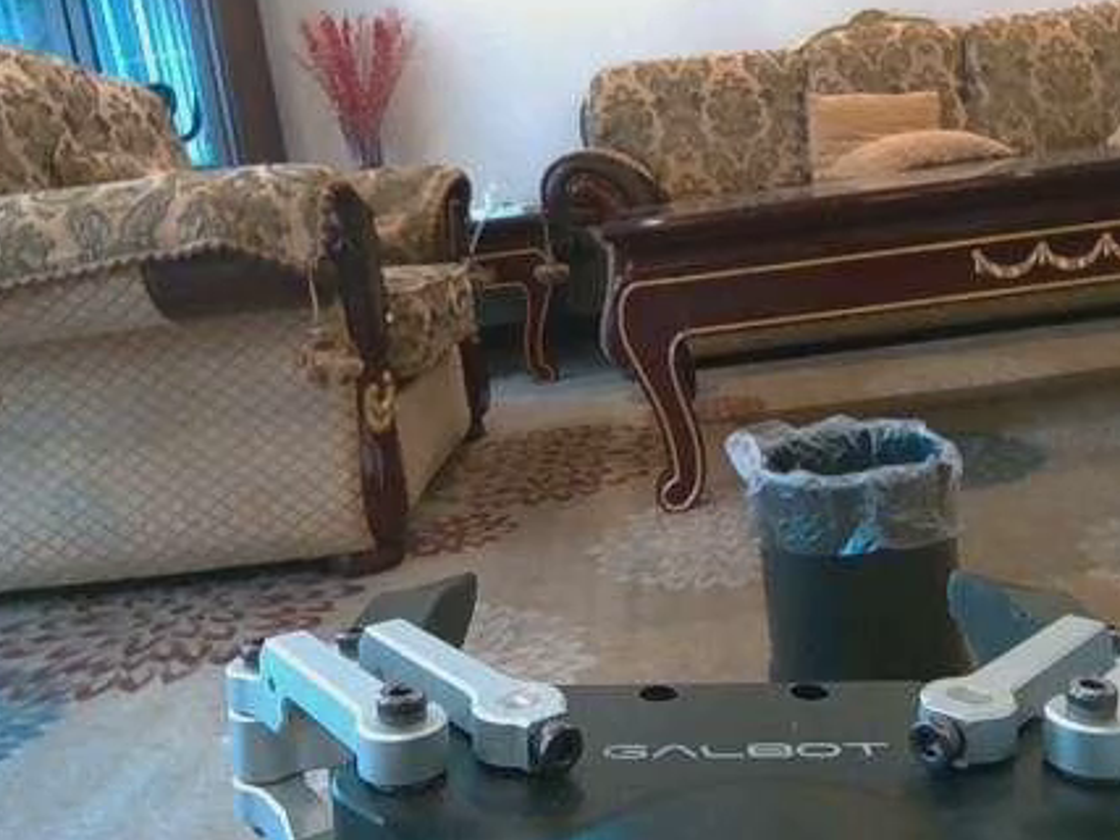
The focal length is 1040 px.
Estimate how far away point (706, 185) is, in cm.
339.0
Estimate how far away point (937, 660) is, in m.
1.081
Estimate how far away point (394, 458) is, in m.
1.729
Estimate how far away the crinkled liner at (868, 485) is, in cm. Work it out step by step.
Real size ≈ 21.9 cm
Edges: (746, 485), (958, 485)
Size in pixels = 958 - 746 = 212 px
Depth = focal length × real size / size in pixels = 1040 × 21.9 / 212 = 107.4 cm
